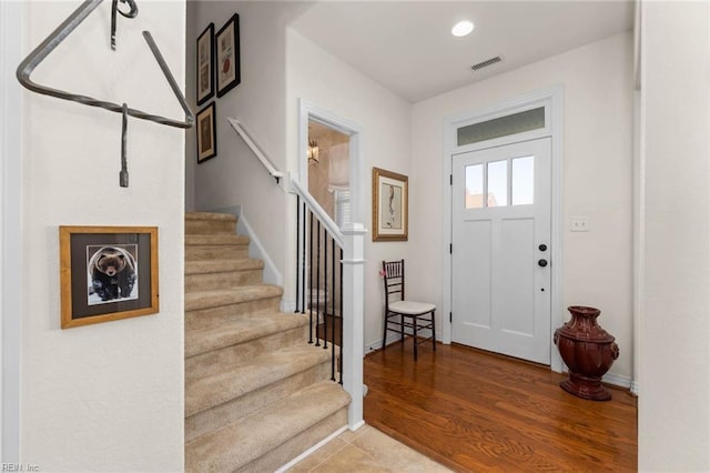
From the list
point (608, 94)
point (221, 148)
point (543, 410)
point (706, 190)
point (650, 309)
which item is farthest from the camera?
point (221, 148)

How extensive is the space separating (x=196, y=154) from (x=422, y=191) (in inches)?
104

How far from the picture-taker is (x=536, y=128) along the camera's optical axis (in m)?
2.93

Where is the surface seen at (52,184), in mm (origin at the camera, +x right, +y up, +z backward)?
(-772, 132, -805)

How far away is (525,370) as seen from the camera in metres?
2.78

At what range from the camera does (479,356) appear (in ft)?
10.2

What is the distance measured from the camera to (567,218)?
2.75 metres

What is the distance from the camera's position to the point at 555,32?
98.7 inches

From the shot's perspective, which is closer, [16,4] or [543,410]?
[16,4]

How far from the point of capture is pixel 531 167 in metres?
2.95

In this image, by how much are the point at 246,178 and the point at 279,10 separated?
1.37m

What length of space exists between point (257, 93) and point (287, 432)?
256cm

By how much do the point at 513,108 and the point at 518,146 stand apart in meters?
0.38

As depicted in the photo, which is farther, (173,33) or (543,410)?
(543,410)

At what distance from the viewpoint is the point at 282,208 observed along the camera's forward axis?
2.50 m

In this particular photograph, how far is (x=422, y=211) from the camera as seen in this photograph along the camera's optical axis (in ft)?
12.1

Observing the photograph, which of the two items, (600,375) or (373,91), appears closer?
(600,375)

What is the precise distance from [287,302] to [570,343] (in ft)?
7.08

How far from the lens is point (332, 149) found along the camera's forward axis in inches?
181

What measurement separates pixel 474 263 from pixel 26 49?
3340 mm

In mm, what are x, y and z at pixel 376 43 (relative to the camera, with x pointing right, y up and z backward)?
(185, 1645, -2693)

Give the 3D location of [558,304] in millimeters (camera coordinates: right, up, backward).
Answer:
(1797, -602, -2781)

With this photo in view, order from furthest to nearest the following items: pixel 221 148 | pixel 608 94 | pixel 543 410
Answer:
pixel 221 148 > pixel 608 94 > pixel 543 410
